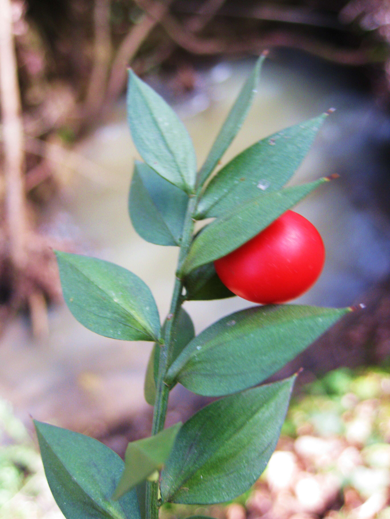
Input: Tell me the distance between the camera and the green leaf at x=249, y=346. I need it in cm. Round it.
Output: That's 5 centimetres.
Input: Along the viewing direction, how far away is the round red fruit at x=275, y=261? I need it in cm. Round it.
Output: Roughly 5 centimetres.
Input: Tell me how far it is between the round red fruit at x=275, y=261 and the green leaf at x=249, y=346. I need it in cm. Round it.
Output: roughly 1 centimetre
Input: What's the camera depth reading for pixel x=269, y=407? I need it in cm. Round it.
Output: About 6 centimetres from the camera.
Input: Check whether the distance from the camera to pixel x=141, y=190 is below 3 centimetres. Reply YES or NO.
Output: NO
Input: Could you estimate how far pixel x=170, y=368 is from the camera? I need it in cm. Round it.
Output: Looks like 6 centimetres.
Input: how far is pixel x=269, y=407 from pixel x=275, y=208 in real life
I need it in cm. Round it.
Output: Around 2 centimetres.
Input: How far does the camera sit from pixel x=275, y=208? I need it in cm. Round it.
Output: 5 centimetres or so.
